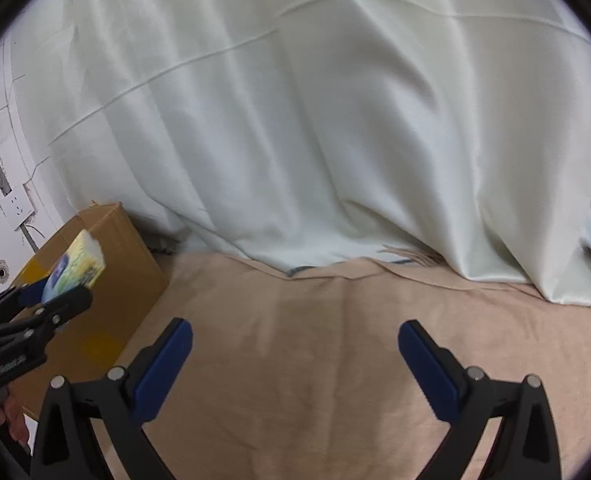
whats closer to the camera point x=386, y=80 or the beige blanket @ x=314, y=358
point x=386, y=80

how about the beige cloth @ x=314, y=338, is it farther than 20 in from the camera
no

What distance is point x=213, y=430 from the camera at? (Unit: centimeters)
16.7 cm

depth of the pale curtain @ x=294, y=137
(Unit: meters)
0.267 m

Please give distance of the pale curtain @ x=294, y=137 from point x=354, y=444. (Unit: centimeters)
30.7 cm

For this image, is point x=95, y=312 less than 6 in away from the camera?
no

